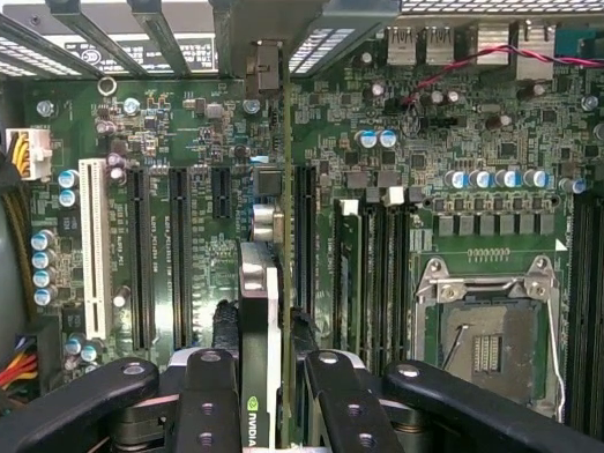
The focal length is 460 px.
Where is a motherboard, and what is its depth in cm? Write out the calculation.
Position in the image: (432, 198)
Edge pixels: (31, 196), (572, 238)
Apparent span = sqrt((572 - 31)^2 + (238 - 196)^2) = 543 px
Real span ≈ 27.5 cm
Distance = focal length * real span / apparent span = 460 * 27.5 / 543 = 23.3 cm
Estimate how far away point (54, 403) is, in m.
0.08
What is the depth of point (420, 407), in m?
0.09
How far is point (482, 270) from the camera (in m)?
0.23
